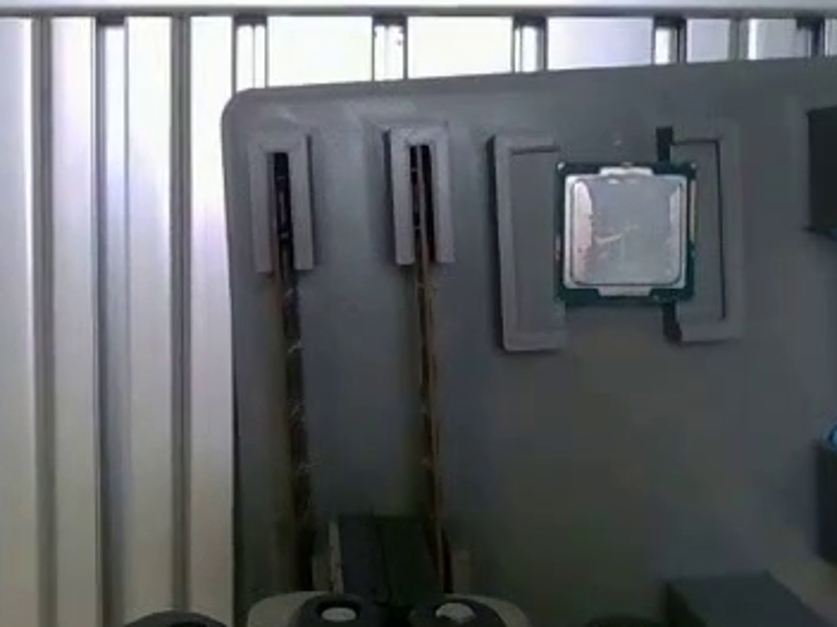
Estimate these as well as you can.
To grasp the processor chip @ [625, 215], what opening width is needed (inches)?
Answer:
1.4 inches
